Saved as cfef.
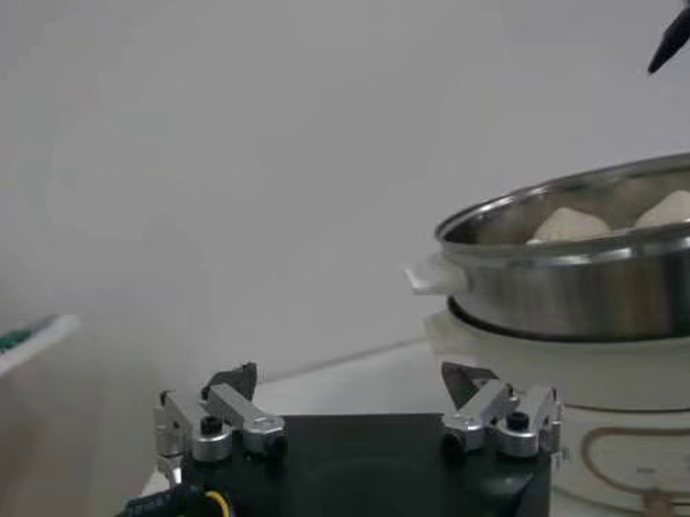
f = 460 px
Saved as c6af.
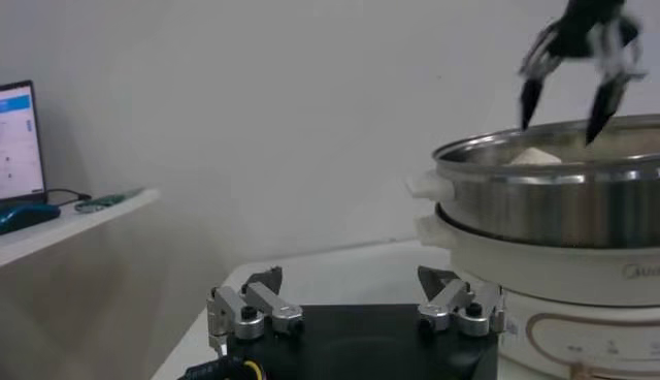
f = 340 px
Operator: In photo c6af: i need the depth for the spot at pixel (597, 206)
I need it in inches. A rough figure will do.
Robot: 11 in
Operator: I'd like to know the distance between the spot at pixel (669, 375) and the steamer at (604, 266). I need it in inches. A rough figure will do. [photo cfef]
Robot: 3 in
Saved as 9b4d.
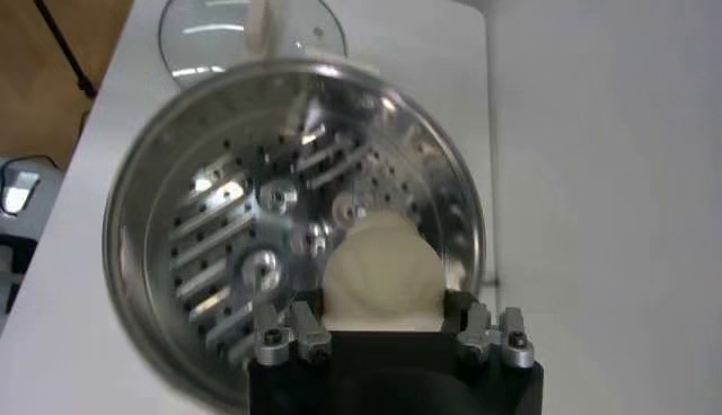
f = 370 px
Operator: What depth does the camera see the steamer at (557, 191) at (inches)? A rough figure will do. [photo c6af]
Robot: 11 in
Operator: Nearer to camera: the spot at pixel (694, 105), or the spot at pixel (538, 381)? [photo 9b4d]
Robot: the spot at pixel (538, 381)
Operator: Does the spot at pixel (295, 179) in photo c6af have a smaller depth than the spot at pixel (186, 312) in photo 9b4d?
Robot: no
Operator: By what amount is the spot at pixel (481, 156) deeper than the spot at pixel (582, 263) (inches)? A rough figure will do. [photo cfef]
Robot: 16 in
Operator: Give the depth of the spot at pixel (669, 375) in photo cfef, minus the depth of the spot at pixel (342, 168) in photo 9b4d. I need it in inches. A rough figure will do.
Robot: -3 in
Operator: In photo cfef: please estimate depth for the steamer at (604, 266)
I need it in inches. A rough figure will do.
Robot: 12 in
